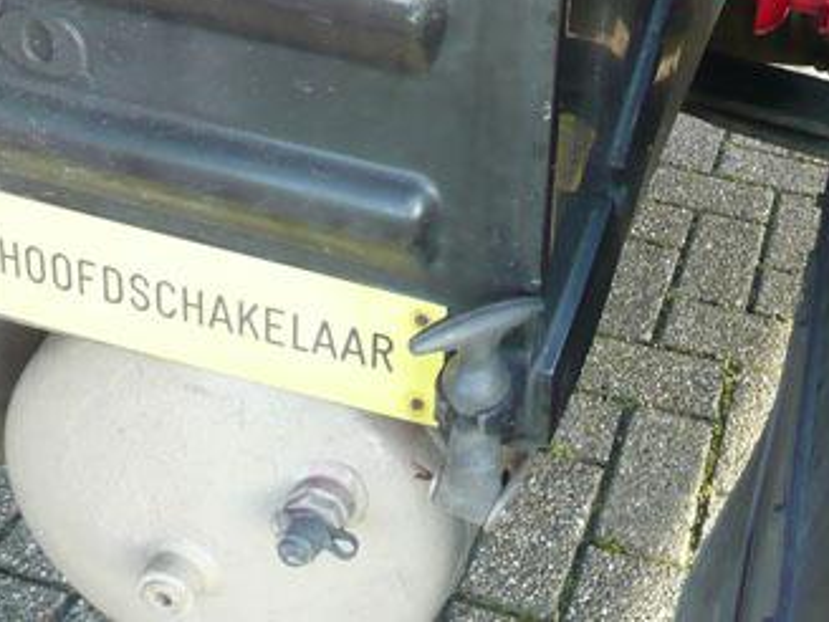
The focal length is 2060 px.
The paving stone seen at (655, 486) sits 2.33 metres from the camera.
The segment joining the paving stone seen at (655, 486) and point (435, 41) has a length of 1.24 metres.
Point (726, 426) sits 2.42 metres from the camera.
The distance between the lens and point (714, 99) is 2.05 metres.
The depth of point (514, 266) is 1.25 metres.
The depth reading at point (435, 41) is 1.18 metres.
